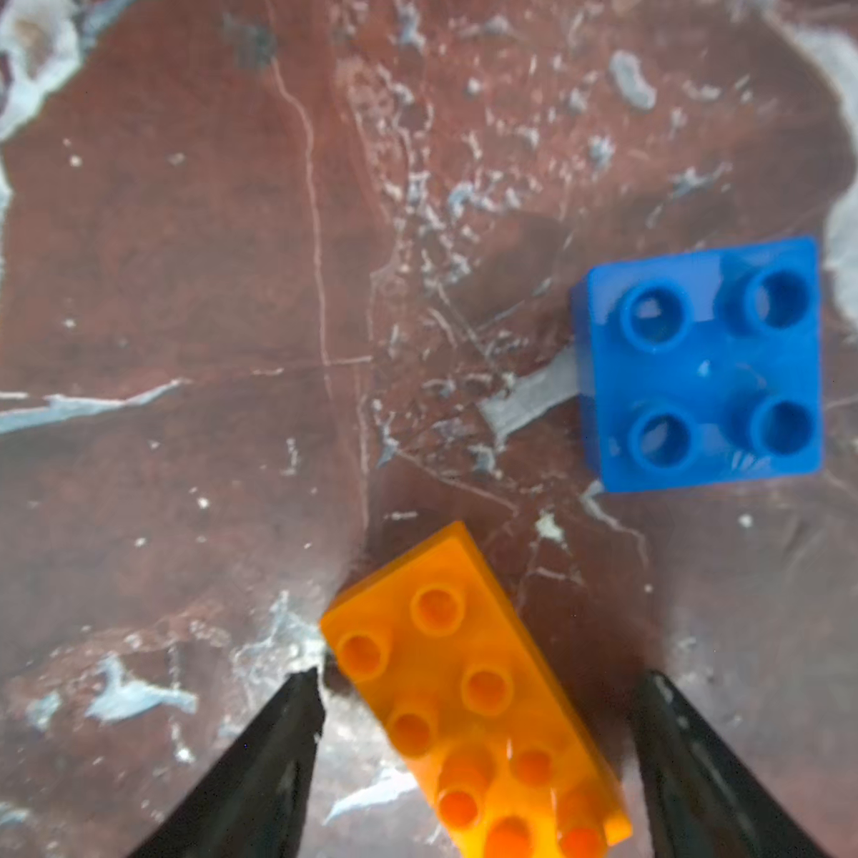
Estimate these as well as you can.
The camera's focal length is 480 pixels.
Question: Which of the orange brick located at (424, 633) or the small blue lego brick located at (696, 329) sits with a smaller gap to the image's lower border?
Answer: the orange brick

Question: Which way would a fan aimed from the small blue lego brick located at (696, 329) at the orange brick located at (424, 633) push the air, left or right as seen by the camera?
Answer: left

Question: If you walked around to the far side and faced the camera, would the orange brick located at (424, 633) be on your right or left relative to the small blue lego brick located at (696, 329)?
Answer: right

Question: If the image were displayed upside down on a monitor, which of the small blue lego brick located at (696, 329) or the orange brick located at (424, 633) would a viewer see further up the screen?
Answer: the orange brick

